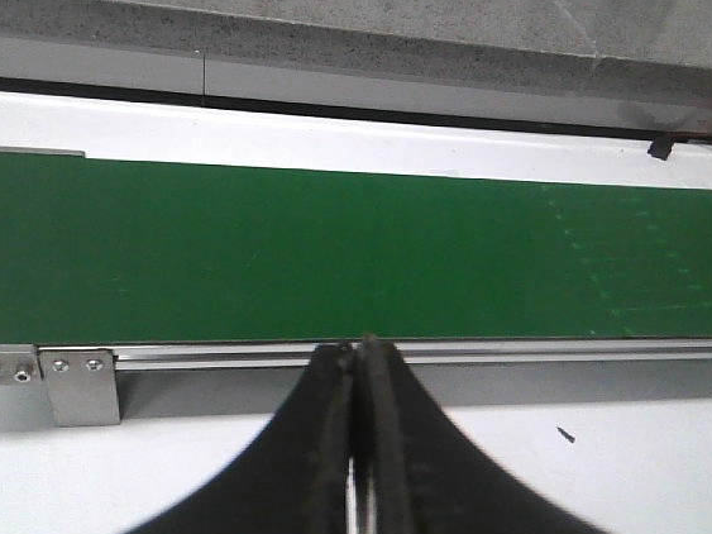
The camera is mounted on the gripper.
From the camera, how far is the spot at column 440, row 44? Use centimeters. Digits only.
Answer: 56.1
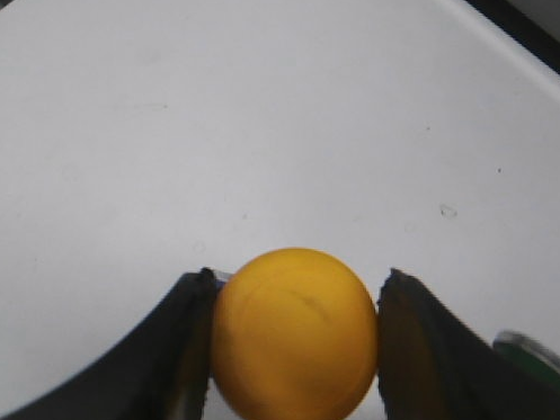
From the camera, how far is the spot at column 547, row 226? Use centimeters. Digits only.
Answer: 28.8
